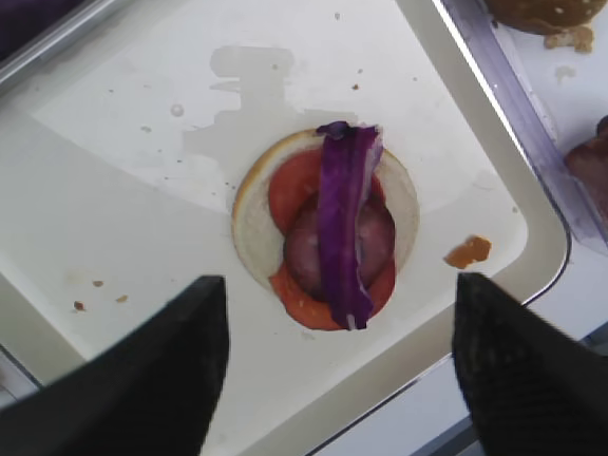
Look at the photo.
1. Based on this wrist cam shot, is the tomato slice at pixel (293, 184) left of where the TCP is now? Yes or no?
Yes.
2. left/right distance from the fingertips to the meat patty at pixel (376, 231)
Right: 0.017 metres.
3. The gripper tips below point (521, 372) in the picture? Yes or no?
No.
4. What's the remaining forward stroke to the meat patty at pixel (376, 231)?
0.105 metres.
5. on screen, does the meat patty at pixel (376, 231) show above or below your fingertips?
Above.
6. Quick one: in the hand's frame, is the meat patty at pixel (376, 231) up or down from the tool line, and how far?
Down: 0.030 metres.
